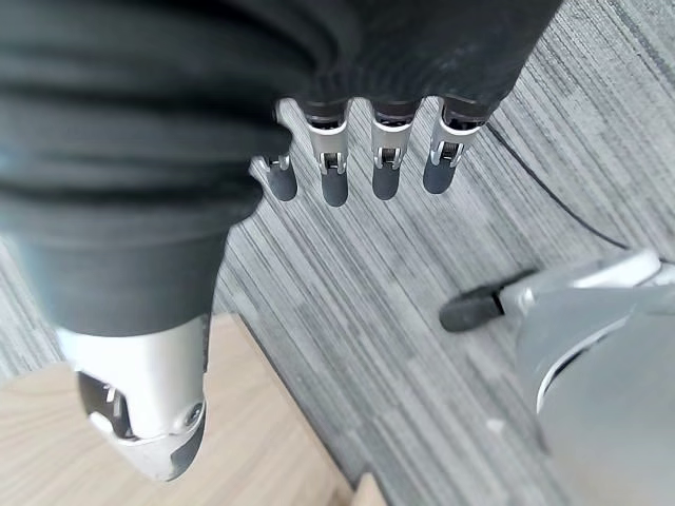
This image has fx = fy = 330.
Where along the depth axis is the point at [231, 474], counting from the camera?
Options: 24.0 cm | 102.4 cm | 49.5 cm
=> 49.5 cm
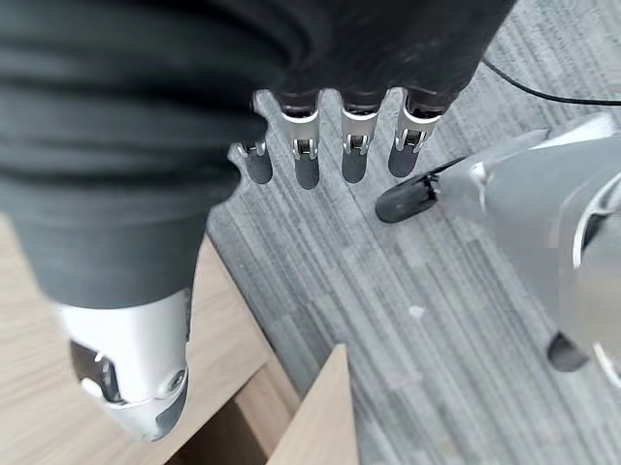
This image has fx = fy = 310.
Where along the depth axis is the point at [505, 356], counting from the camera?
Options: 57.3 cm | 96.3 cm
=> 57.3 cm
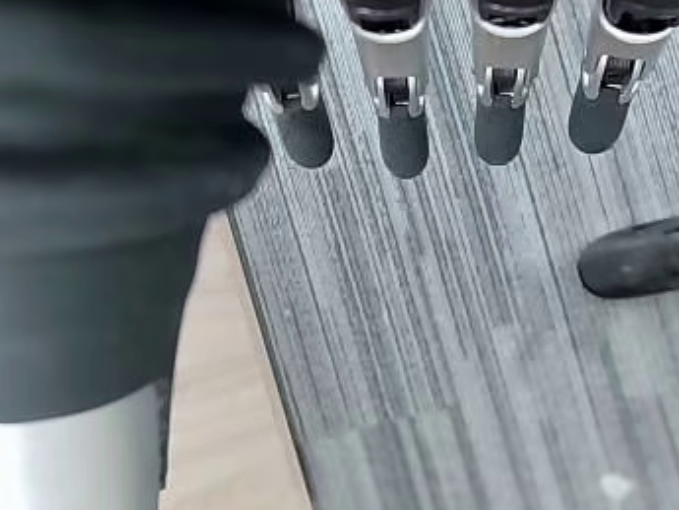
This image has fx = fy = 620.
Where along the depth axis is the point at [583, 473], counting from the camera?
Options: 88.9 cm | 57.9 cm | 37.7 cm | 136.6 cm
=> 57.9 cm
